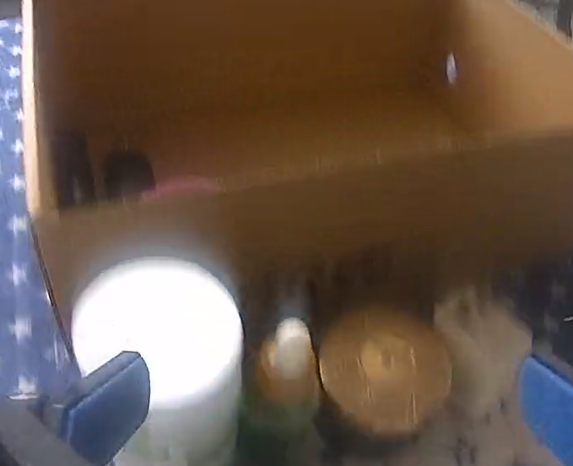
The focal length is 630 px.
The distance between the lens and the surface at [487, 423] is 28.5 centimeters.
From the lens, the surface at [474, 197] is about 29.9 centimeters away.
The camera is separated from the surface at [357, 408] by 23.9 centimeters.
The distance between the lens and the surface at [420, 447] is 27.3 centimeters.
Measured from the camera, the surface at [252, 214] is 25.6 centimeters away.
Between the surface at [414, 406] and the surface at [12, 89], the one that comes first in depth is the surface at [414, 406].
